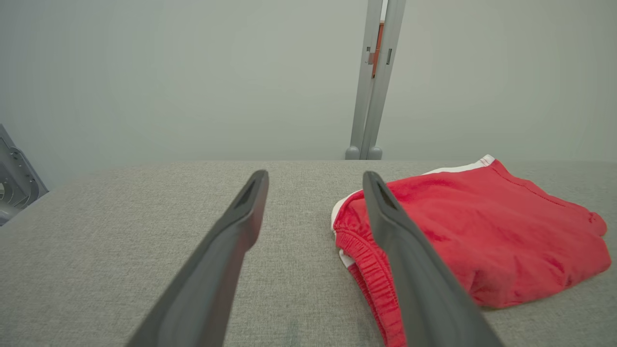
1. Need depth of the spot at pixel (469, 204) from the camera.
25.9 centimeters, roughly.
2. depth check: the spot at pixel (136, 233) vs the spot at pixel (356, 285), which is farther
The spot at pixel (136, 233) is farther.
3. Depth to the spot at pixel (170, 52), please.
I'd say 52.6 centimeters.
